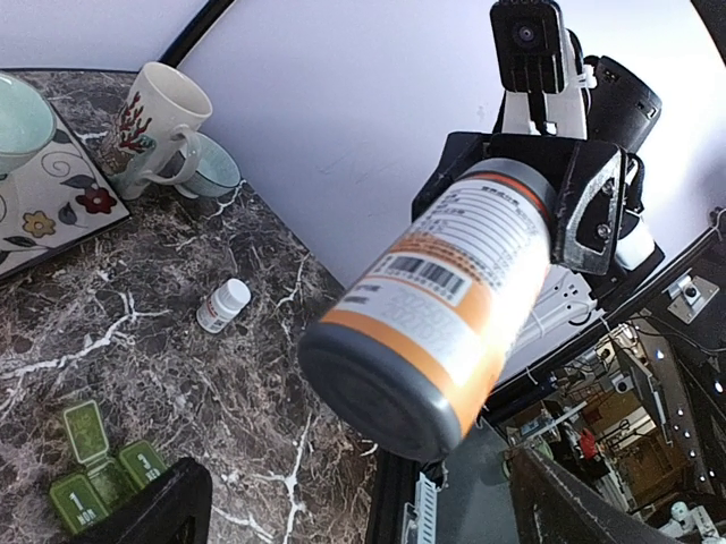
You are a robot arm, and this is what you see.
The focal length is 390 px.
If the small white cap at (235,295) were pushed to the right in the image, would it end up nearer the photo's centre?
yes
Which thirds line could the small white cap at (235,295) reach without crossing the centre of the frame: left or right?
left
